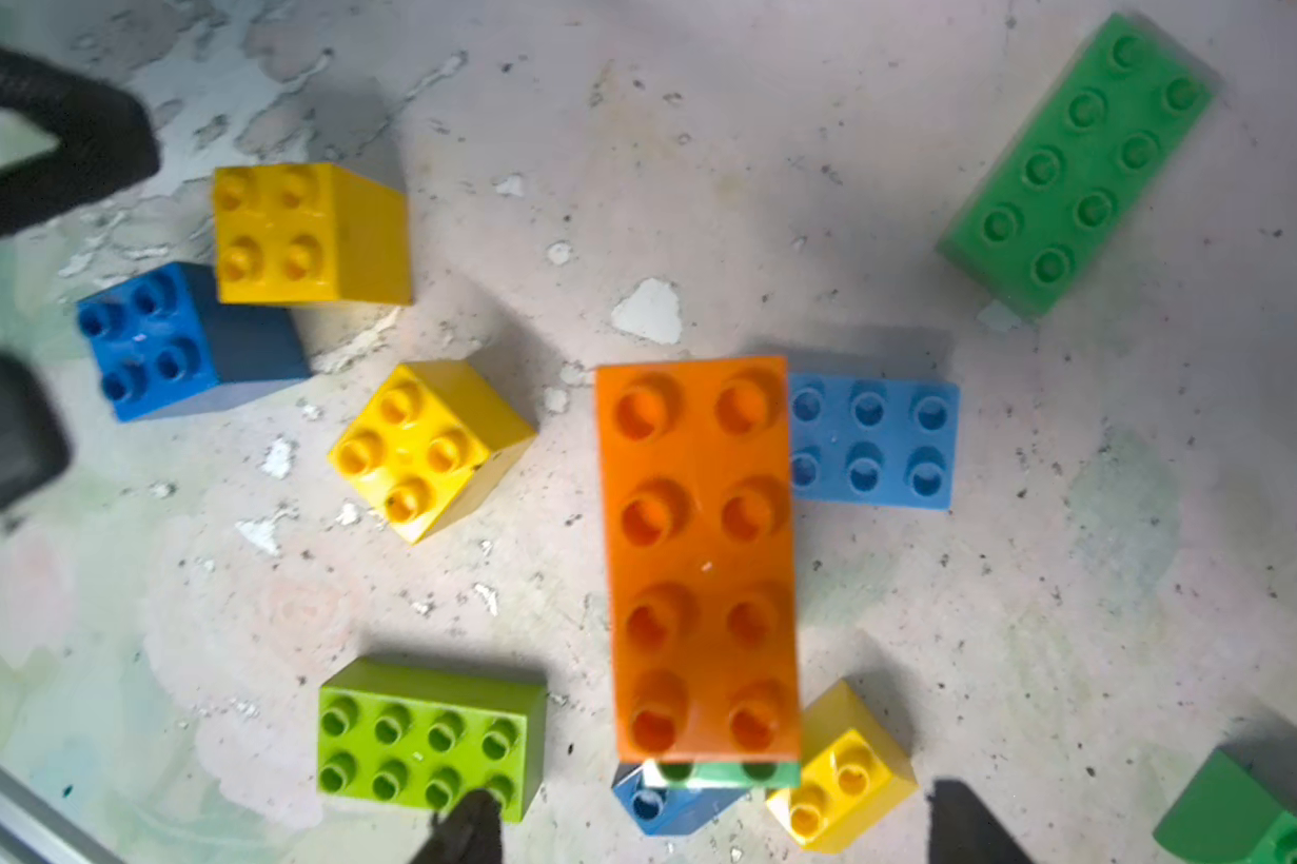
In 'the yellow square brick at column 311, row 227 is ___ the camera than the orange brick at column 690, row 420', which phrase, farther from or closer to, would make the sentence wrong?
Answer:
Closer to
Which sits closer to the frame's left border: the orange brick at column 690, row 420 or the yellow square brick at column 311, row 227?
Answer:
The yellow square brick
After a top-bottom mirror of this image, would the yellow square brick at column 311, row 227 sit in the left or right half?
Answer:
Left
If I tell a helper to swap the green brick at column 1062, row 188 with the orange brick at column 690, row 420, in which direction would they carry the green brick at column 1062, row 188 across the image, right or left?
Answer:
Left
